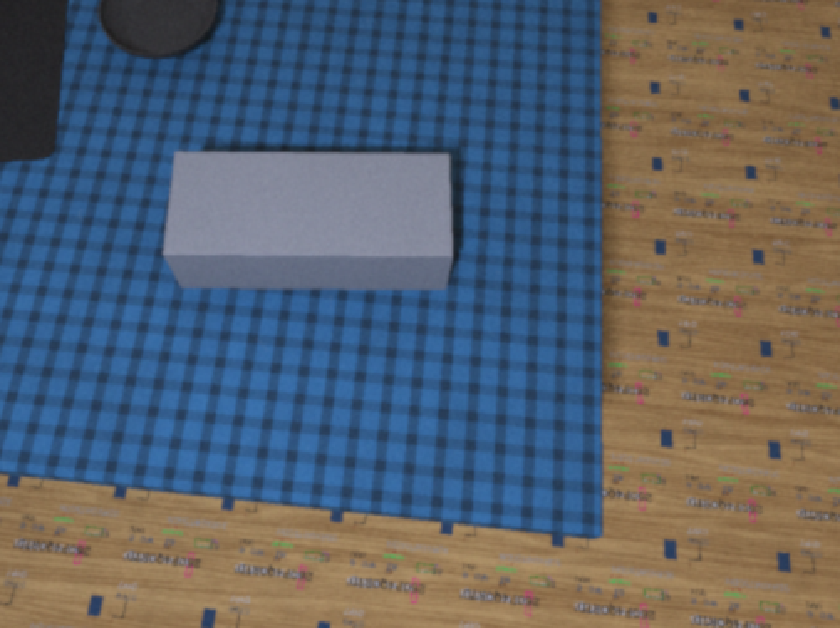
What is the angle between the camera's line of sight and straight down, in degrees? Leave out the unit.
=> 21
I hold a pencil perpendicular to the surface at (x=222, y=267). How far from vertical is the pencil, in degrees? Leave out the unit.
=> 90
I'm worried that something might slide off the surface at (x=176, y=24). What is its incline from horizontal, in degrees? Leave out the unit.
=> 0
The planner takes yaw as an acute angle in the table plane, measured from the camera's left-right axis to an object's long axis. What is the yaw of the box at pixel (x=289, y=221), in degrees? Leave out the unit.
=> 1
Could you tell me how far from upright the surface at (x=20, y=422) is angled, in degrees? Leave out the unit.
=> 90
